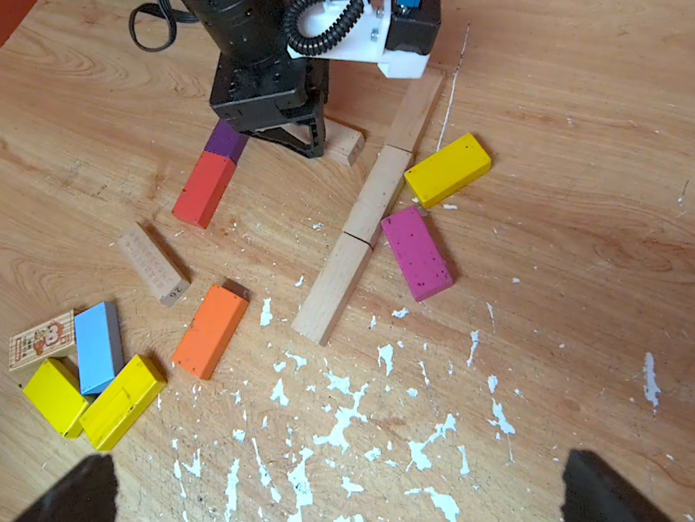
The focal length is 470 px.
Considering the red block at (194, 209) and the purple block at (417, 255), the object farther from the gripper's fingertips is the red block.
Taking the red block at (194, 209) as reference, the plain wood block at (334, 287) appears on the right side in the photo.
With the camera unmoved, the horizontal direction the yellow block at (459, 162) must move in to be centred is left.
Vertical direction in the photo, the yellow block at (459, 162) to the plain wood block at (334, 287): down.
